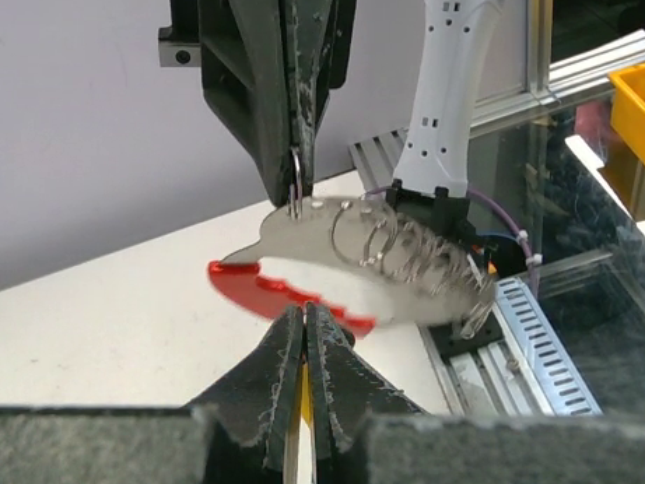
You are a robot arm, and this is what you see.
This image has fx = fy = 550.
<question>Camera-wise, the point at <189, 305> or the point at <444, 25>, which is closer?</question>
<answer>point at <444, 25></answer>
<question>please estimate depth for the point at <146, 480>
In centimeters, please.</question>
<answer>3.1</answer>
<question>In terms of distance to the camera, which is greater: the point at <206, 150> or the point at <181, 347>?</question>
<answer>point at <206, 150></answer>
